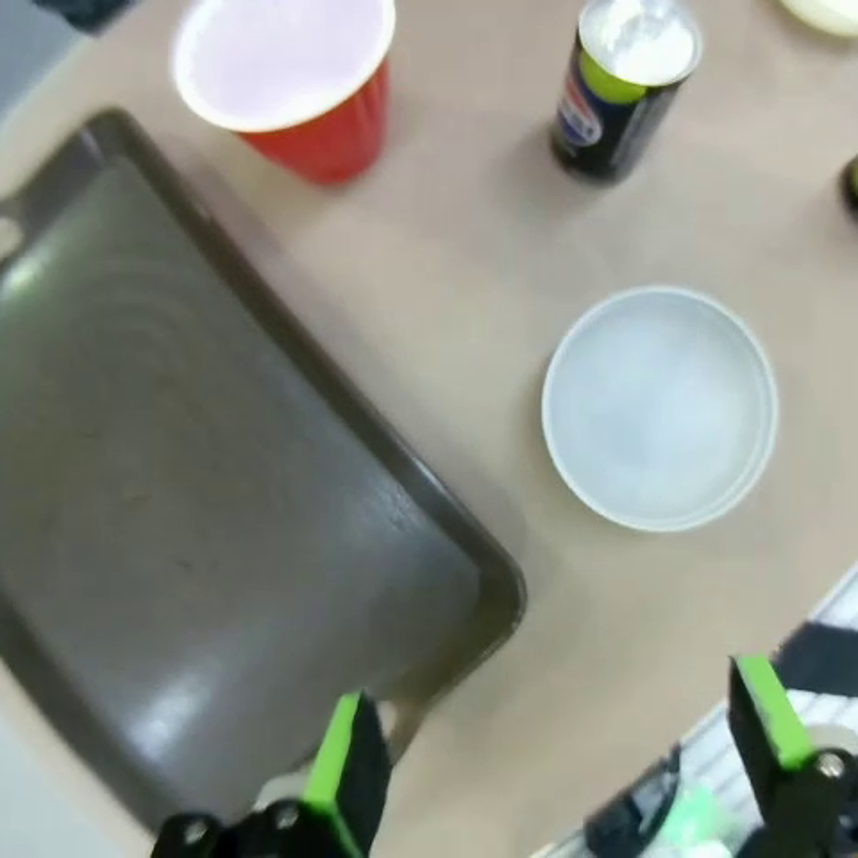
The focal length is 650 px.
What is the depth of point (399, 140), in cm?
31.5
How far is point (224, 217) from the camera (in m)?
0.30
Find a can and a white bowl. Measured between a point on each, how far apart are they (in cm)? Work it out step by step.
Can: pixel (639, 49), depth: about 22.0 cm
White bowl: pixel (658, 397), depth: about 31.6 cm
Offset across the image: about 13.4 cm
Depth offset = 31.6 - 22.0 = 9.6 cm
Distance = sqrt(offset across the image^2 + depth offset^2) = sqrt(13.4^2 + 9.6^2) = 16.5 cm
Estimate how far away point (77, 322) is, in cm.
28.4
